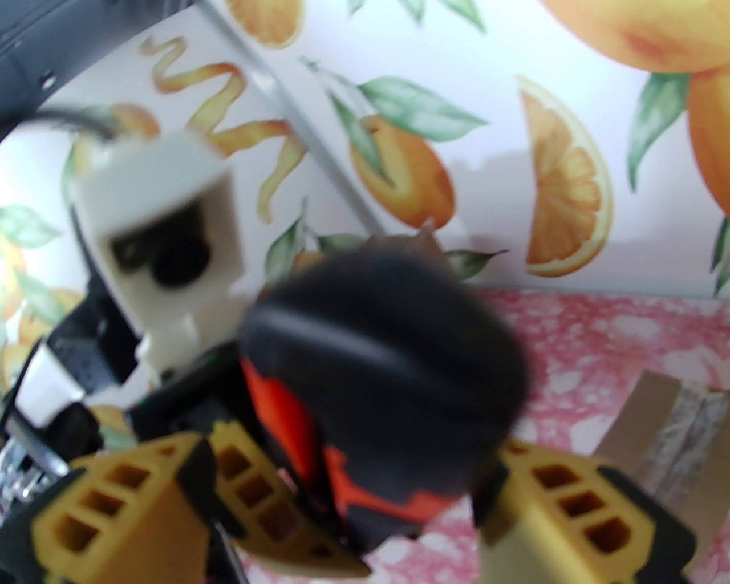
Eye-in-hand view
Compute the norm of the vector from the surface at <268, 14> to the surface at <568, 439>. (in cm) Somewhere around 89.8 centimetres.
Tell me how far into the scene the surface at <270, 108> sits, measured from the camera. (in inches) Looks like 32.8 inches.
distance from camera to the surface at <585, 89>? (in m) Roughly 0.334 metres.
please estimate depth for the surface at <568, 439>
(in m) The depth is 0.356 metres.
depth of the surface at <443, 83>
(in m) Somewhere near 0.502 metres.
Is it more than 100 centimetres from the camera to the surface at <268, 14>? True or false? False
